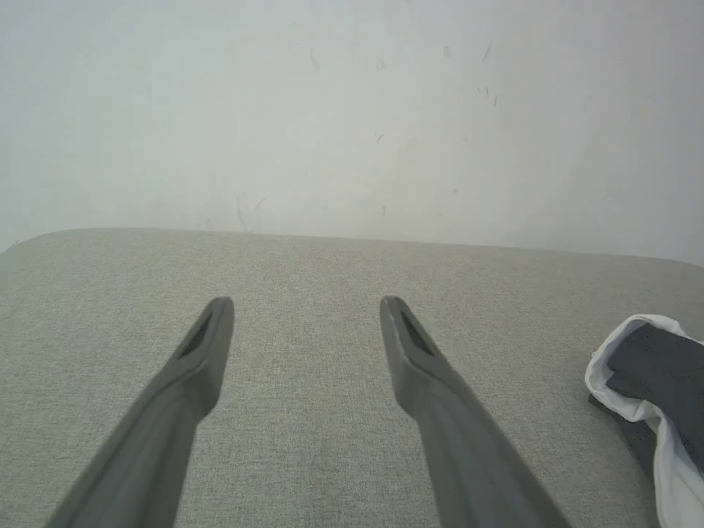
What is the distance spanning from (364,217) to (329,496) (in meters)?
0.527

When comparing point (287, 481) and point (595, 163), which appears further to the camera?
point (595, 163)

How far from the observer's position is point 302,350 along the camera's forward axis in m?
0.286

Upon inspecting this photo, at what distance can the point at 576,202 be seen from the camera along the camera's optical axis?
719 mm

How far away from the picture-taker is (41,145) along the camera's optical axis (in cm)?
54.8

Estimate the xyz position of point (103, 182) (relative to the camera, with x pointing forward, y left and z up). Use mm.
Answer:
(592, 436, 144)

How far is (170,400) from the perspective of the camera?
0.067 m

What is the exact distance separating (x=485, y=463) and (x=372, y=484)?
17.8cm

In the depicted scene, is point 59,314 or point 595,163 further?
point 595,163

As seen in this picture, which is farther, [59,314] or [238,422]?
[59,314]

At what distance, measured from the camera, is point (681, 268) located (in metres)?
0.577

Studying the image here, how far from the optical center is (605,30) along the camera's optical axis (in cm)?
56.7

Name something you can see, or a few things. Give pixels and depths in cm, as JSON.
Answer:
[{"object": "pale wall", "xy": [322, 110], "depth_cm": 57.7}]

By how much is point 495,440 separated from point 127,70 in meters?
0.665

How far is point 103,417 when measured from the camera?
219 mm

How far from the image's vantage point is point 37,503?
0.178 metres

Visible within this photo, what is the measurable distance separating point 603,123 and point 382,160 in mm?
387

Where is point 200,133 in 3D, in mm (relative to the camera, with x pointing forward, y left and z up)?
(571, 250, 215)
